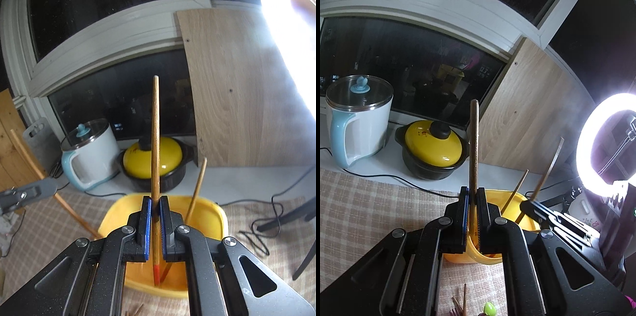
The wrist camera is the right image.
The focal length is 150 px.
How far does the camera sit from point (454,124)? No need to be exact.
The estimated depth of point (454,124) from the camera is 52 cm.

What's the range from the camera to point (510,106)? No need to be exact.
The distance between the lens and point (510,106) is 39 cm.

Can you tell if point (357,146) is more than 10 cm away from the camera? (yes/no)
yes

